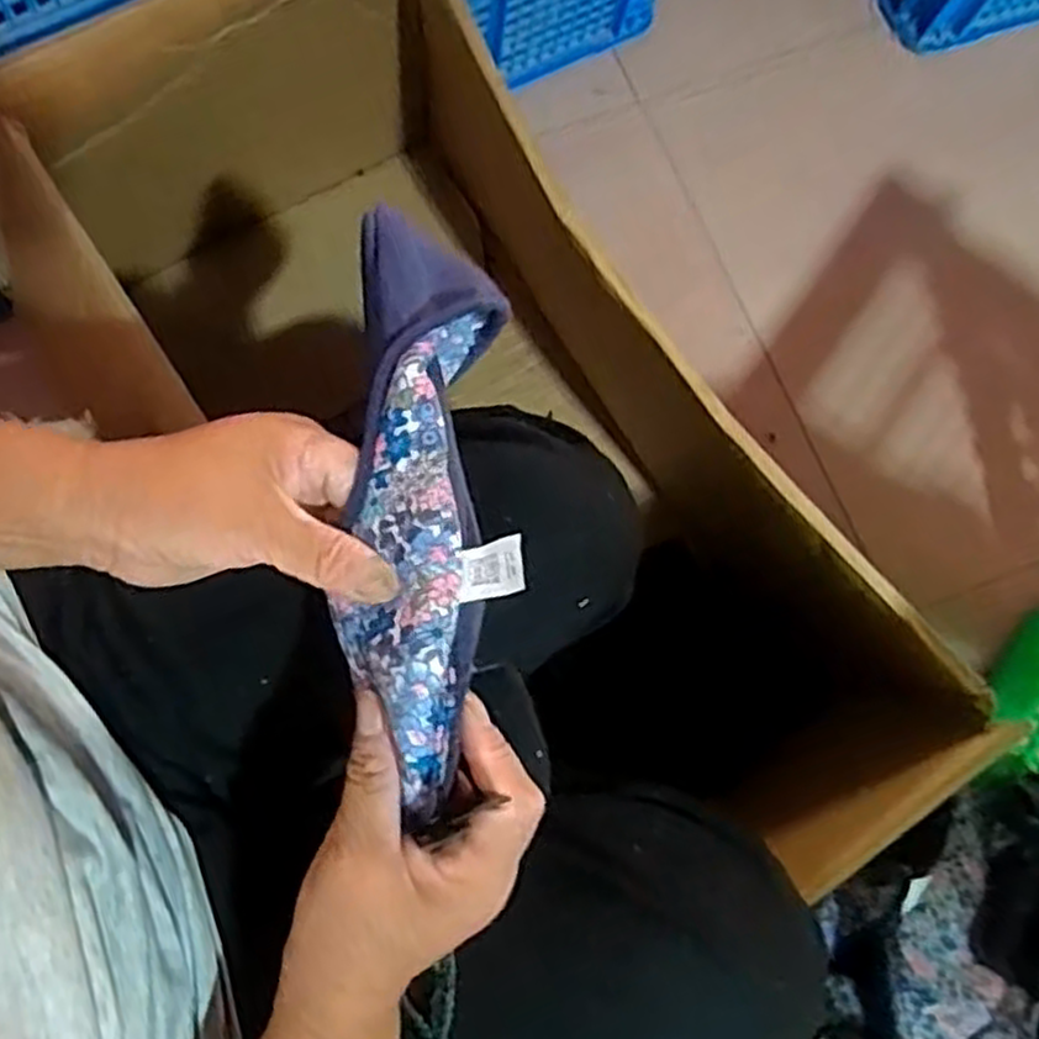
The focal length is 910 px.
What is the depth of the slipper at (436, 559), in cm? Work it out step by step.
Opposite edges: (456, 253), (409, 834)
Actual size across the view ≈ 23.2 cm
Size in pixels = √((456 − 409)² + (834 − 253)²) = 583 px
Depth = focal length × actual size ÷ size in pixels = 910 × 23.2 ÷ 583 = 36.2 cm
